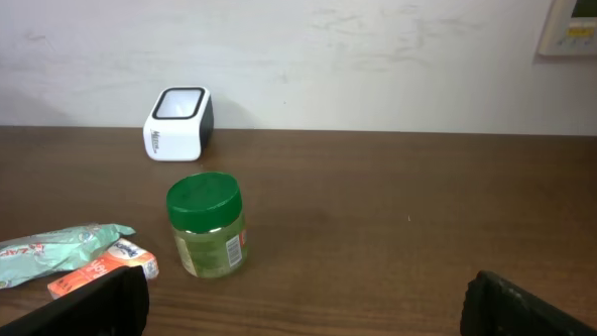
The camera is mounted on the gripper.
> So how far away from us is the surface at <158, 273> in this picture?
32.4 centimeters
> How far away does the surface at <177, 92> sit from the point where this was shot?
56.4 centimeters
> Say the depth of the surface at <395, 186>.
45.3 centimeters
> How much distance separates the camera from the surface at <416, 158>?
52.3 centimeters
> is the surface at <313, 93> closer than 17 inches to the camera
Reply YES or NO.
NO
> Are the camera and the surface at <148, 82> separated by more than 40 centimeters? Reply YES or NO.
YES
